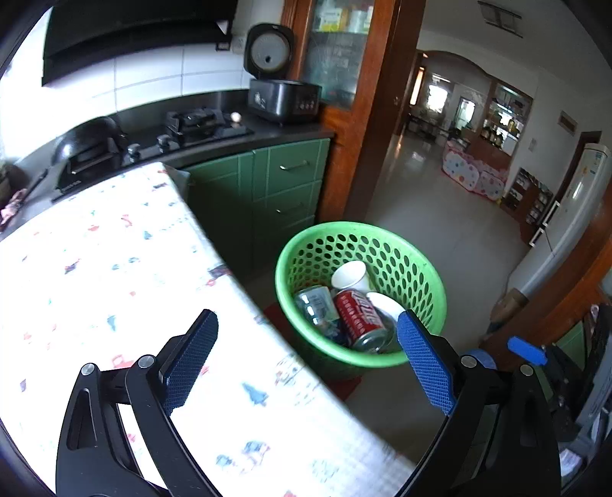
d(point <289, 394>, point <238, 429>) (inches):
2.4
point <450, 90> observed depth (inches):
145.1
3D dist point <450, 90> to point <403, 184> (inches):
143.8
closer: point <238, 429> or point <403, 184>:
point <238, 429>
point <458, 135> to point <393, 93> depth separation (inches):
127.3
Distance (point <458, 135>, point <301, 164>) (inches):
200.5
